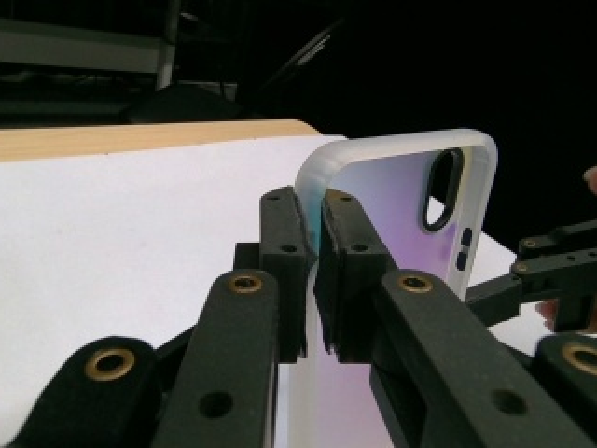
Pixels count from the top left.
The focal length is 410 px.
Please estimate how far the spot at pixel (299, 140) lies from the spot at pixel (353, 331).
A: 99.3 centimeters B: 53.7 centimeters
B
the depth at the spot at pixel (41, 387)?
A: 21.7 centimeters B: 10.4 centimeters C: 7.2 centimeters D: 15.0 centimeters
A
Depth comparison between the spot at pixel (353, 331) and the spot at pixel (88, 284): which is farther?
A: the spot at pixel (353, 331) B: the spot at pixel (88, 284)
B
